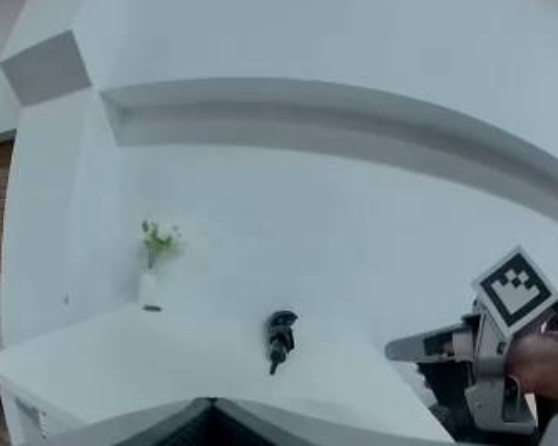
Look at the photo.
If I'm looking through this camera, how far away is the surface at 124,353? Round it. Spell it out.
Thirty-eight centimetres
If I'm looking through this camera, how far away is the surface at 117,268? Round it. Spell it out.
Seventy-eight centimetres
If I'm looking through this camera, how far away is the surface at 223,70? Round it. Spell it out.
Seventy centimetres
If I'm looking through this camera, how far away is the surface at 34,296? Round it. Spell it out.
Fifty-eight centimetres
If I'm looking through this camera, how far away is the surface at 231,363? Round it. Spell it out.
Forty-five centimetres
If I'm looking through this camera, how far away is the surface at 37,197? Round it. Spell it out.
Sixty-three centimetres
